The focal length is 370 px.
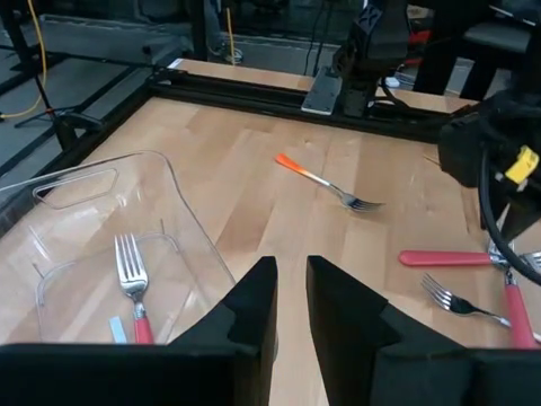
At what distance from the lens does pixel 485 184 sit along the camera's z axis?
300mm

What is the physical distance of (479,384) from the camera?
0.036m

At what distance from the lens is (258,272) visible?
91 millimetres

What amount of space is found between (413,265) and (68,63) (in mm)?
3169

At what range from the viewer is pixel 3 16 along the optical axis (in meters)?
2.194

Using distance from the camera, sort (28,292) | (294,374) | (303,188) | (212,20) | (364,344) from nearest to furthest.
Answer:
(364,344)
(294,374)
(28,292)
(303,188)
(212,20)

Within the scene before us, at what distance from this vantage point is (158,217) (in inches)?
17.28

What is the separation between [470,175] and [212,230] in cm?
27.0

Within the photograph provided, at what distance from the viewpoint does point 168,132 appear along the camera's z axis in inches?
22.73

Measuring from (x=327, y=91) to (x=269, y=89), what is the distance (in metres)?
0.103

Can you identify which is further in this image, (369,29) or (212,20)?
(212,20)

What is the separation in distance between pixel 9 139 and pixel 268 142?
2.118 m

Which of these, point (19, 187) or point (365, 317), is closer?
point (365, 317)

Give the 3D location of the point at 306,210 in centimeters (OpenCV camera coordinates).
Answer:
(4.4, 0.9, 46.2)

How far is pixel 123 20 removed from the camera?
339.8 centimetres

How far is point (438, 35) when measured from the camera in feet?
2.710

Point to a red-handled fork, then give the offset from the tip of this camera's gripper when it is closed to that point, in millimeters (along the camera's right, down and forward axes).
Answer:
[132,287], offset (-143, 63, 246)

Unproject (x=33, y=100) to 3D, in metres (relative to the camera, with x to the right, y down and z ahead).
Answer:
(-1.592, -0.685, 2.371)
